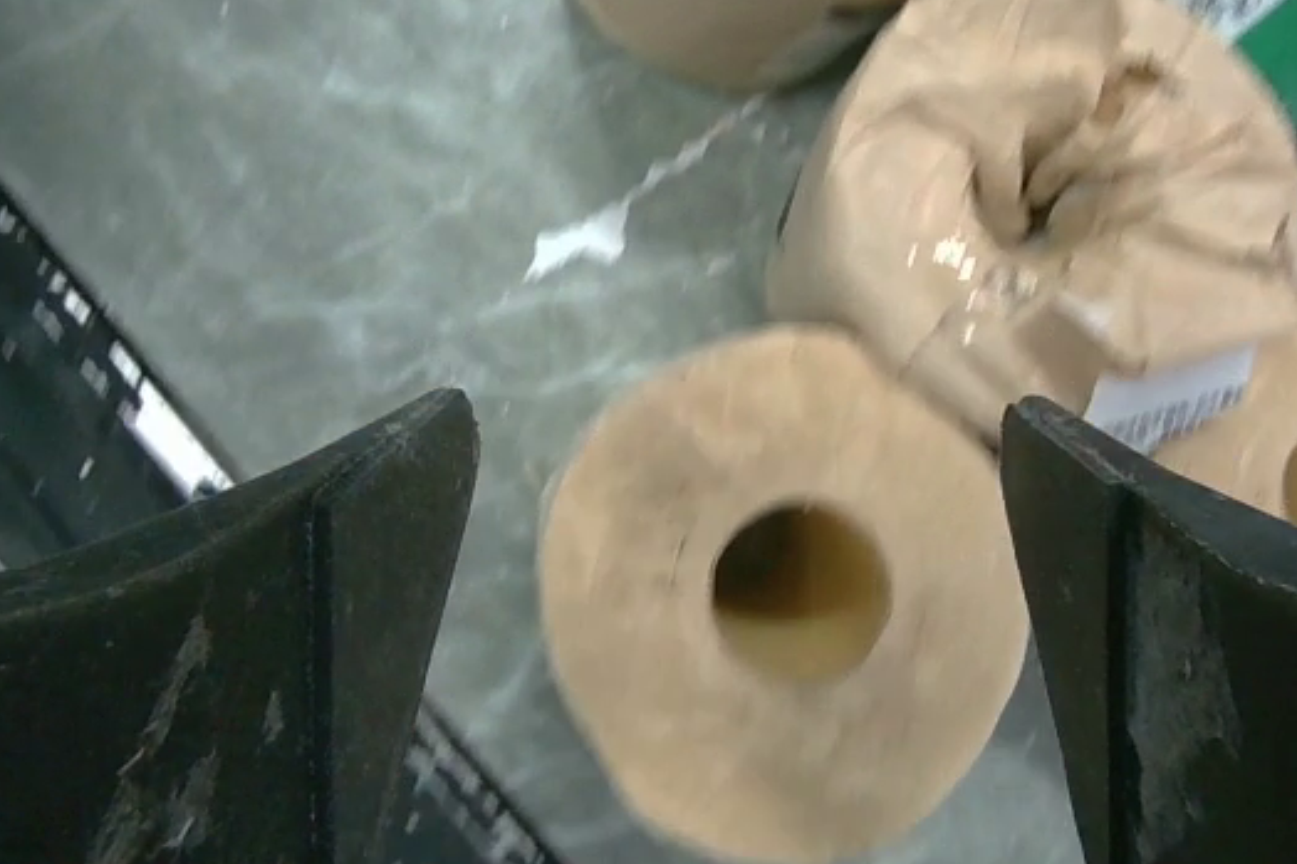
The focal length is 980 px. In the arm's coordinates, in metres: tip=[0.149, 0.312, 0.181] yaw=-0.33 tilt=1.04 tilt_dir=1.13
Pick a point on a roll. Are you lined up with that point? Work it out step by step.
Roll: at (783, 585)
Where the gripper would land if lowered straight down: (706, 414)
Offset right in the image ≈ 0.024 m
Offset up in the image ≈ -0.043 m
Image right, in the arm's axes = (cos(yaw), sin(yaw)) = (cos(-0.33), sin(-0.33)) = (0.946, -0.324)
Image up, in the arm's axes = (-sin(yaw), cos(yaw)) = (0.324, 0.946)
Move = offset right · image right + offset up · image up = 0.024 · (0.946, -0.324) + (-0.043) · (0.324, 0.946) = (0.009, -0.048) m
New position = tip + move = (0.149, 0.312) + (0.009, -0.048) = (0.158, 0.264) m
Length of the move = √(0.009² + (-0.048)²) = 0.049 m
Lined up (within 0.02 m)? 0.049 ≥ 0.02, so no
